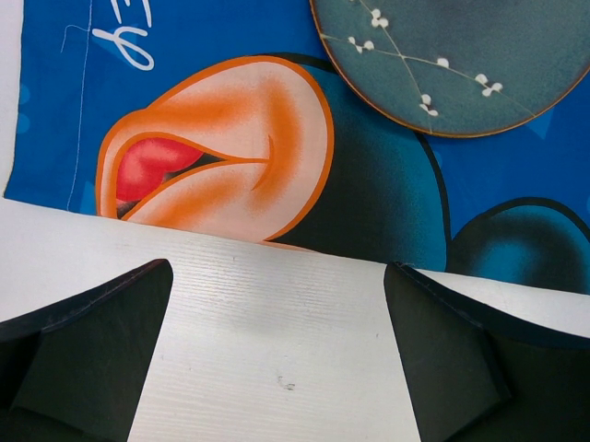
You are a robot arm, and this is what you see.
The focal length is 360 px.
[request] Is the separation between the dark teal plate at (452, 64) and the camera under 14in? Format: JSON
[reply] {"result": true}
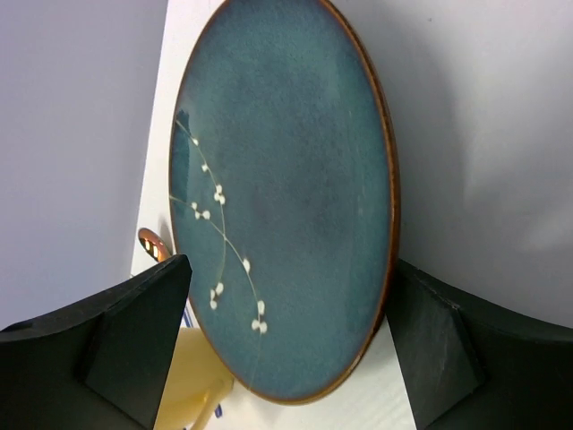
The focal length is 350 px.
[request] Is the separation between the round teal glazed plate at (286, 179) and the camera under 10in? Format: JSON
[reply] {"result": true}
